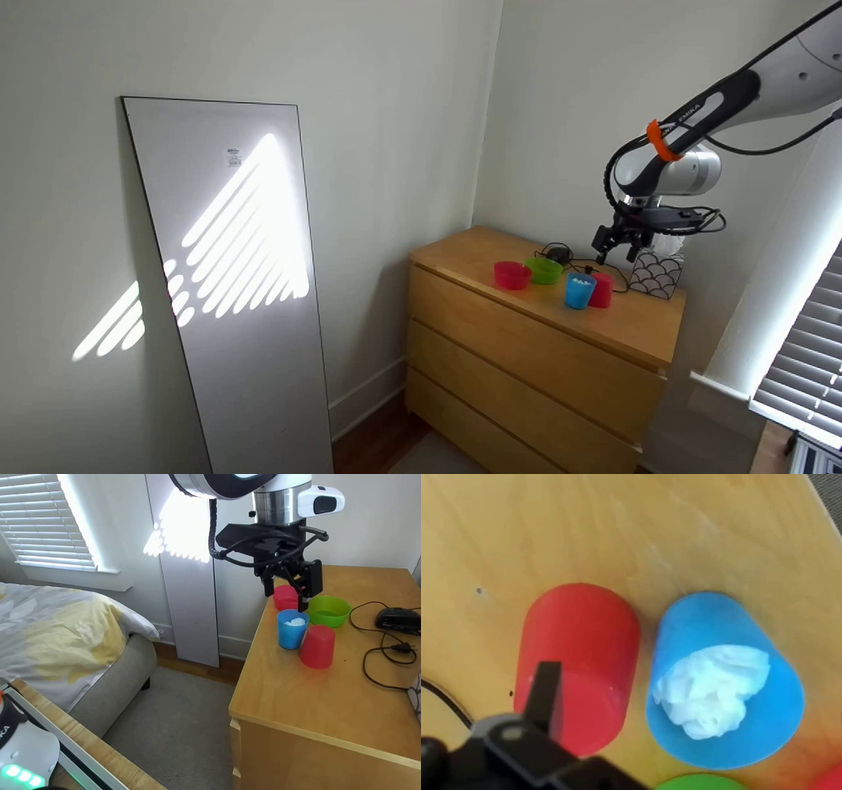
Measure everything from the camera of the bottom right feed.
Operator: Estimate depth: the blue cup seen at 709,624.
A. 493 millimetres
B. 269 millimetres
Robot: B
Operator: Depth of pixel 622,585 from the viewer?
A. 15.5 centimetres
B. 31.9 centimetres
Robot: B
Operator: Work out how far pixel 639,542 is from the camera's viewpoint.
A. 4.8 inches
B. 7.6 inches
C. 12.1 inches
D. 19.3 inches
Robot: C
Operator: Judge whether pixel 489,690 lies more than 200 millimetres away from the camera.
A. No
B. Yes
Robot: B
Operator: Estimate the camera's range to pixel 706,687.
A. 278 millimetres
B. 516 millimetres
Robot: A
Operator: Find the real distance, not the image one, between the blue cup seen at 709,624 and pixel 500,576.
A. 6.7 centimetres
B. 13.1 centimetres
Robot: B
